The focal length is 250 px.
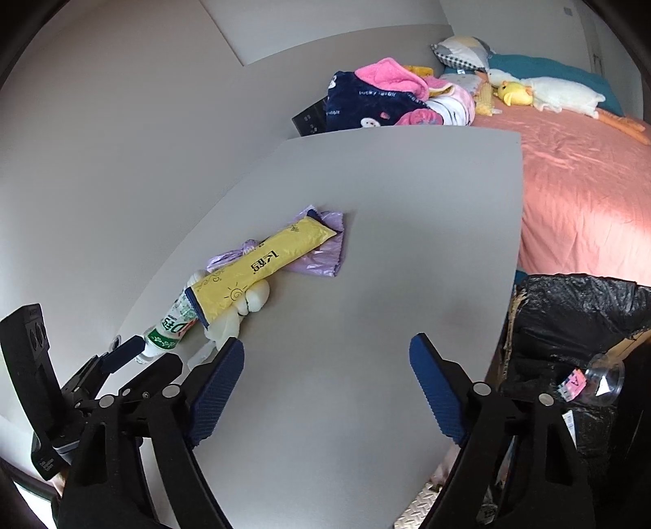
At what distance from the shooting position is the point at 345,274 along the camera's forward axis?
0.210 meters

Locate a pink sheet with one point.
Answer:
(578, 183)

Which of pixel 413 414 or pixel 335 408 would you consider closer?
pixel 413 414

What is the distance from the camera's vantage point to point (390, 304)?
176 mm

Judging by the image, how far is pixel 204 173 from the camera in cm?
42.0

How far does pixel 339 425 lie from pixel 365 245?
15.0 cm

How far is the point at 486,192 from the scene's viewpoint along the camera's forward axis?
0.649 ft

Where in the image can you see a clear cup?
[602, 379]

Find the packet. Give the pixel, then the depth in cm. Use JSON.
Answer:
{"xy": [261, 264], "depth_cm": 20.4}

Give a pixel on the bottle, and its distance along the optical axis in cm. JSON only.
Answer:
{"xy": [171, 322], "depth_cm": 20.0}

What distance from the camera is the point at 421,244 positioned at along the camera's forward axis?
195 millimetres

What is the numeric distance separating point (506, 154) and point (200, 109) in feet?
1.695

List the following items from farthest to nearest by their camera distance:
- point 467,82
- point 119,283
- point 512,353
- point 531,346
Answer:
point 467,82
point 119,283
point 531,346
point 512,353

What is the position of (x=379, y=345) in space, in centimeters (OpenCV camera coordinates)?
(3.6, 4.9, 16.0)

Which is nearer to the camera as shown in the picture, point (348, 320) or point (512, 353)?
point (348, 320)

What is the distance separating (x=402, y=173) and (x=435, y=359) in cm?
23.5

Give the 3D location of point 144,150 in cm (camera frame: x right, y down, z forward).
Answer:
(-32.4, -21.7, 31.4)

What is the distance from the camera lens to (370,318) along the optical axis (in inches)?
6.91

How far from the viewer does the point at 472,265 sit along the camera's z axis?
0.539 feet

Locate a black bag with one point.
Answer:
(578,318)

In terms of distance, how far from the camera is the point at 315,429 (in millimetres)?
140

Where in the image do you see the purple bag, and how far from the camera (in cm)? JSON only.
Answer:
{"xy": [326, 248], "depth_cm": 22.7}

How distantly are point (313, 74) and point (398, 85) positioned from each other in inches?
9.76
